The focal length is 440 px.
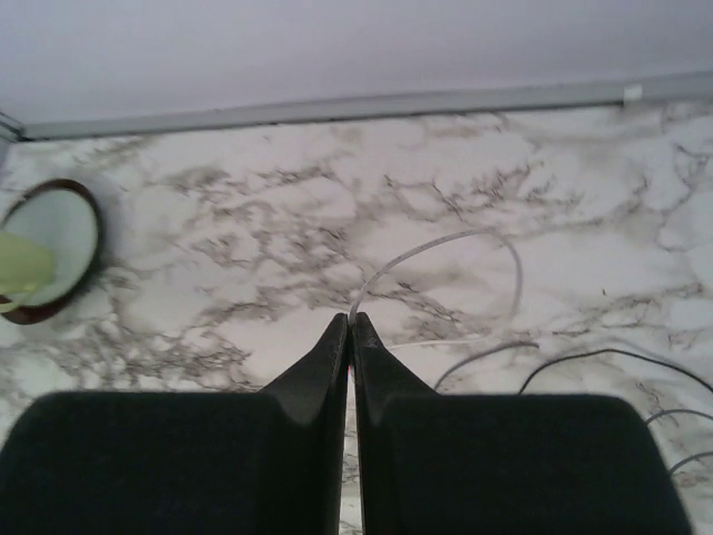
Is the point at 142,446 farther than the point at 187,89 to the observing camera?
No

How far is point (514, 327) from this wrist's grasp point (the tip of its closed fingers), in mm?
295

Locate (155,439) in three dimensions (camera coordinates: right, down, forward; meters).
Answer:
(-0.015, 0.012, 0.031)

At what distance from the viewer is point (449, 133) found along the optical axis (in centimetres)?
46.7

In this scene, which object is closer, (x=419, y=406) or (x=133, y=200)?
(x=419, y=406)

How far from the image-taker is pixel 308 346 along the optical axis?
18.13 inches

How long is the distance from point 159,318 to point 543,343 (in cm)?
42.9

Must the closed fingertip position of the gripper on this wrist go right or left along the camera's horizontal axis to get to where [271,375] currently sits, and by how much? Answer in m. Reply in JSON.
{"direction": "left", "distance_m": 0.087}

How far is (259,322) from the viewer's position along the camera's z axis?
0.485 meters

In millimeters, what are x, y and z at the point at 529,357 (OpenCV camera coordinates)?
(154, 78, 392)

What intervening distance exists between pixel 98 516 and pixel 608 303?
42.6cm

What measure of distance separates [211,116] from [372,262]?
1.037ft

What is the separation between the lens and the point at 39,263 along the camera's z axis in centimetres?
55.3

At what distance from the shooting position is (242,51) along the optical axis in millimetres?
478

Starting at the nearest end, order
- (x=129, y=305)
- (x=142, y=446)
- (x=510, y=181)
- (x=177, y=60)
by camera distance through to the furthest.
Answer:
(x=142, y=446) → (x=510, y=181) → (x=177, y=60) → (x=129, y=305)

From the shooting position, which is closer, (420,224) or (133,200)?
(420,224)

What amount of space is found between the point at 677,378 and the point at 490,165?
9.83 inches

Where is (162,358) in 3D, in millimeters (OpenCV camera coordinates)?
(-232, 104, 514)

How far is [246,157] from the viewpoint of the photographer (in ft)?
1.786

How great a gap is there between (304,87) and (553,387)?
16.68 inches

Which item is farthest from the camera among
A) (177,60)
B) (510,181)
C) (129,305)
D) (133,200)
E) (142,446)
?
(133,200)

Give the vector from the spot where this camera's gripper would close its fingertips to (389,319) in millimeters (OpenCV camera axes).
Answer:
(36, 32, 291)

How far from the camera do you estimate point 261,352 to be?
476mm

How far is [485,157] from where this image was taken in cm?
44.8

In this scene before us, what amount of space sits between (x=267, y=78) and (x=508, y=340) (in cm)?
40.0

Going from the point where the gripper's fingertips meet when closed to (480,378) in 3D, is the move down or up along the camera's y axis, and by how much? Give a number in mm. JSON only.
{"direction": "down", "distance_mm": 81}

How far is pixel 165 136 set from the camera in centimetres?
59.7
